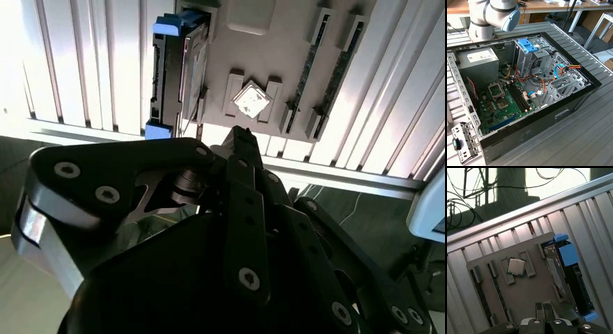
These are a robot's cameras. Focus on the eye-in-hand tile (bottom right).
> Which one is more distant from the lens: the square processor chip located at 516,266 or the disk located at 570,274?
The square processor chip is the more distant one.
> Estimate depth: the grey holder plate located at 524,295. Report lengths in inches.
14.3in or so.
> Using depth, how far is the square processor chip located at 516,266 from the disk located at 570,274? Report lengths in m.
Best guess: 0.157m.
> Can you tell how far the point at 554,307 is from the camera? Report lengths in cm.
Its depth is about 36.6cm.
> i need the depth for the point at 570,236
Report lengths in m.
It's about 0.378m away.
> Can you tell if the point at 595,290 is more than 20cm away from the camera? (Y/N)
Y
